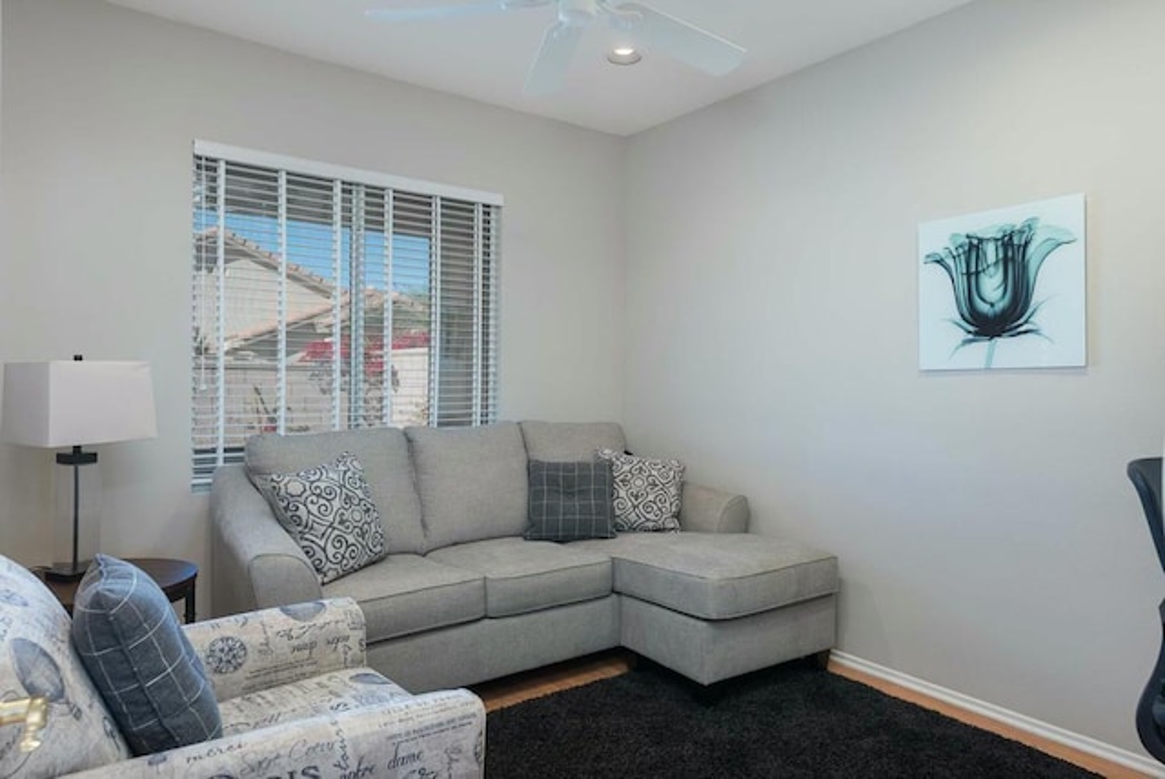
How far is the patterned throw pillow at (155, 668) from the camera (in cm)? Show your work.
Edge pixels: (97, 554), (197, 743)
Actual size ≈ 38.2 cm
Size in pixels = √((197 - 97)² + (743 - 554)²) = 214 px
Focal length ≈ 780 px
Depth = focal length · actual size / size in pixels = 780 · 38.2 / 214 = 139.2 cm
